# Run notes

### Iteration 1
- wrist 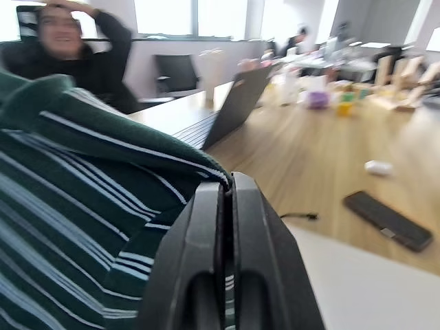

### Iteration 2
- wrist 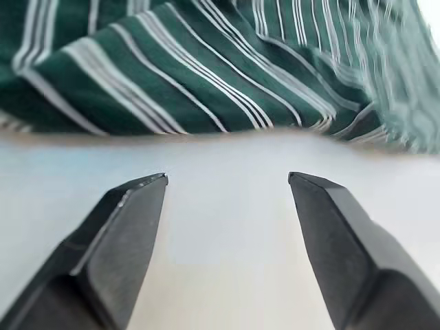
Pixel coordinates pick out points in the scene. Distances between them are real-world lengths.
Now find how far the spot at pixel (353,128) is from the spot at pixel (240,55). As the crow flies, the spot at pixel (240,55) to the spot at pixel (353,128) is 116mm.
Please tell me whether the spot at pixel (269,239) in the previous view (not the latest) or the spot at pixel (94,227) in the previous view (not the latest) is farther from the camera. Of the pair the spot at pixel (269,239) in the previous view (not the latest) and the spot at pixel (94,227) in the previous view (not the latest), the one farther out is the spot at pixel (94,227) in the previous view (not the latest).
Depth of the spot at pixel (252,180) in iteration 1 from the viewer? The depth of the spot at pixel (252,180) in iteration 1 is 87mm.
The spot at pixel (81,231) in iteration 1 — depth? In camera coordinates, the spot at pixel (81,231) in iteration 1 has a depth of 132mm.
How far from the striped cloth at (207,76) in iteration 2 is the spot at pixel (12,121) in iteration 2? The distance of the spot at pixel (12,121) in iteration 2 from the striped cloth at (207,76) in iteration 2 is about 92mm.
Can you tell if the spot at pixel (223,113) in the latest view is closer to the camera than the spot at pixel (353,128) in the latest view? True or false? true
